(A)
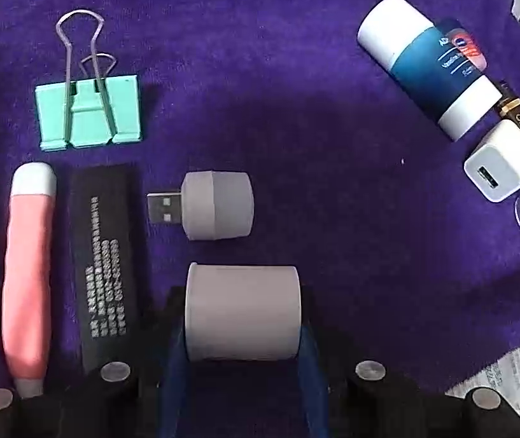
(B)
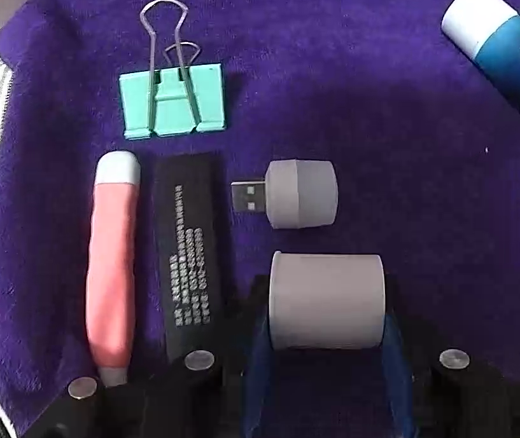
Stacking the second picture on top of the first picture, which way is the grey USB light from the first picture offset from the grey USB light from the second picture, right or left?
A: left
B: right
A
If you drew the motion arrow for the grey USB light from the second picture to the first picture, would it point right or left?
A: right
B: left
B
